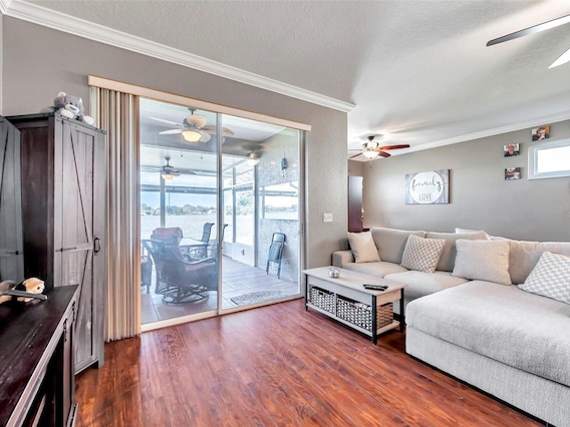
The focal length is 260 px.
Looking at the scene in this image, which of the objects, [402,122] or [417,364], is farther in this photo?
[402,122]

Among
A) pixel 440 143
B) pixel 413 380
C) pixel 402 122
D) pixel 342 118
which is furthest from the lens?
pixel 440 143

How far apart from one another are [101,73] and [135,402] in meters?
2.64

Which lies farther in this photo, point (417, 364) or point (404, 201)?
point (404, 201)

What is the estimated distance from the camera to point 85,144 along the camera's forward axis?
72.9 inches

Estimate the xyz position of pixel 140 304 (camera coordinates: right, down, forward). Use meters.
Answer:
(-1.42, 0.89, 2.55)

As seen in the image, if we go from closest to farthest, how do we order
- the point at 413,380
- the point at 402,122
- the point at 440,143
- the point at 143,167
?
the point at 413,380 < the point at 143,167 < the point at 402,122 < the point at 440,143

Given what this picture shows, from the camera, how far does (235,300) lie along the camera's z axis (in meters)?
3.45

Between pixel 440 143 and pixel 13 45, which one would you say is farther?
pixel 440 143

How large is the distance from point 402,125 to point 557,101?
6.59 ft

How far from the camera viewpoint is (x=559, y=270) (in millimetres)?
2330

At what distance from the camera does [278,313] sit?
3153 millimetres

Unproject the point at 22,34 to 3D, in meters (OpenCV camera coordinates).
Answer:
(-2.07, -1.41, 2.03)

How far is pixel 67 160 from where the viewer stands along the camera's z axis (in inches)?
67.8

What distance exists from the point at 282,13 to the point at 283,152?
215 cm

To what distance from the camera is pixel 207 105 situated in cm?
286

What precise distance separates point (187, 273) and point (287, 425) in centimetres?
194

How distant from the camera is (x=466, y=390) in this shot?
72.7 inches

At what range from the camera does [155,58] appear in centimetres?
256

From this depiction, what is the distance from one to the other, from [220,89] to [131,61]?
2.85 feet

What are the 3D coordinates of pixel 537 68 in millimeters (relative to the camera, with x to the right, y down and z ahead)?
(2806, -1614, 2999)

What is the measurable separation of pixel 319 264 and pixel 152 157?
8.34ft

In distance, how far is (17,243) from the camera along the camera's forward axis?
1.48 m
